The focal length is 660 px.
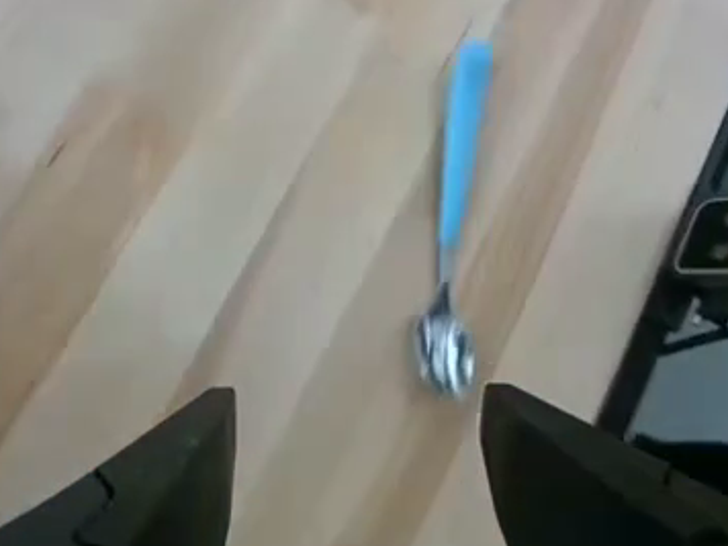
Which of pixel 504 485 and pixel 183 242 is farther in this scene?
pixel 183 242

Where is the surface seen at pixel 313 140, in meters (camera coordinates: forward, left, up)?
(0.278, 0.021, 0.055)

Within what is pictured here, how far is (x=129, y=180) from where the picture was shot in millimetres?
246

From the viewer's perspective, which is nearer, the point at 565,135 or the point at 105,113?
the point at 105,113

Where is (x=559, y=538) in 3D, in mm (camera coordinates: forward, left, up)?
(83, -24, -33)

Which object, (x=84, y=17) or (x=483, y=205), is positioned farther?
(x=483, y=205)

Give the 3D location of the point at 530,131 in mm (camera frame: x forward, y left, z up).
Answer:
(324, -78, 66)

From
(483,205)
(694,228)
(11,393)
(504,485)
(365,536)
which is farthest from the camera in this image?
(694,228)

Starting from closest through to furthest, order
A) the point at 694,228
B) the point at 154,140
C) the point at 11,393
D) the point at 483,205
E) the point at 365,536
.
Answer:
the point at 11,393, the point at 154,140, the point at 365,536, the point at 483,205, the point at 694,228

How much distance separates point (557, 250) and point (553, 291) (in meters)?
0.020

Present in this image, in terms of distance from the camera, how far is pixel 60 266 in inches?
9.20

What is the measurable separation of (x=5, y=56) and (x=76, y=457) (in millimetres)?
148

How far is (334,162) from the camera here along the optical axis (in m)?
0.281

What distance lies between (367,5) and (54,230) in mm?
163

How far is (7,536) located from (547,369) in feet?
0.945

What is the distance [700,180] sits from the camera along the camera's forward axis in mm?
366

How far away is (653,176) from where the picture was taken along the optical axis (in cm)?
35.4

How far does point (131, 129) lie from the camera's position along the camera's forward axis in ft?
0.812

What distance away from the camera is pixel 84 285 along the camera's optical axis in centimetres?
23.7

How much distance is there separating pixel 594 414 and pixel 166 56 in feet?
0.832

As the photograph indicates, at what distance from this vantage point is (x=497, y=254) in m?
0.312

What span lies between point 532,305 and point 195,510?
0.261 m

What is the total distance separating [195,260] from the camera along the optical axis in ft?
0.835
